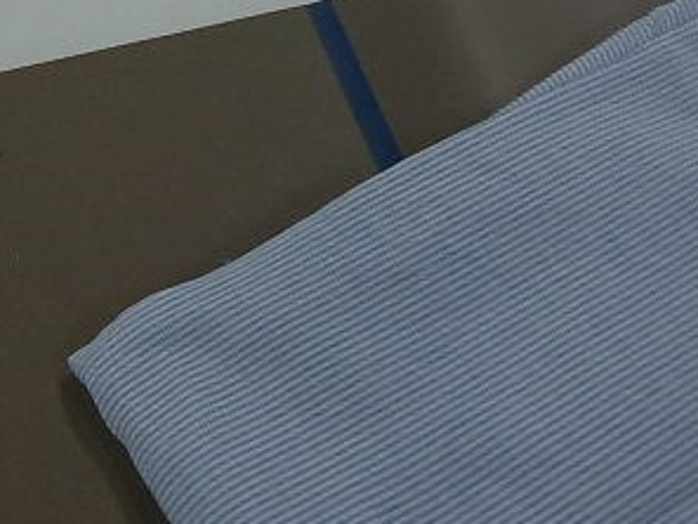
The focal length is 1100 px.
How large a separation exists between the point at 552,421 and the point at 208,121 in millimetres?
160

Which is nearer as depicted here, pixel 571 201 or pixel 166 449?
pixel 166 449

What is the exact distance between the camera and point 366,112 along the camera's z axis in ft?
1.34

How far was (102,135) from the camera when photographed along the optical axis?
15.49 inches

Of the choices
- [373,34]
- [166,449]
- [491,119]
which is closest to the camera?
[166,449]

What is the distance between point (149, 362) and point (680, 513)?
0.16m

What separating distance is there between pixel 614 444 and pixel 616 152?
4.18 inches

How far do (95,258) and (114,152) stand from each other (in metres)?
0.04

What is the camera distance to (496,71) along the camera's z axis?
0.42 meters

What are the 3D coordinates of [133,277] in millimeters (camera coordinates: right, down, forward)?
(-73, 5, 366)

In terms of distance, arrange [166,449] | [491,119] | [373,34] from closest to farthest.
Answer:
[166,449] < [491,119] < [373,34]

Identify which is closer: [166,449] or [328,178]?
[166,449]

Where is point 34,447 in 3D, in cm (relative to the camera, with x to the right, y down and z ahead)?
(-9.6, 5.7, 33.2)

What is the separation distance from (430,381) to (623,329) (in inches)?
2.64

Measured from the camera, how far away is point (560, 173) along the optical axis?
1.260 feet

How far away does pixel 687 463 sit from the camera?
34.3 cm

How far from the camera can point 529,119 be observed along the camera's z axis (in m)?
0.38

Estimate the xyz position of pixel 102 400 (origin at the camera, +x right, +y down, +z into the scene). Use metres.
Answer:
(-0.074, 0.042, 0.328)

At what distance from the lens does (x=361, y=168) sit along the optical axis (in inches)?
15.60

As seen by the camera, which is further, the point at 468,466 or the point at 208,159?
the point at 208,159

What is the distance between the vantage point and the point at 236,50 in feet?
1.37

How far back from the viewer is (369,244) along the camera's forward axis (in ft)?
1.17
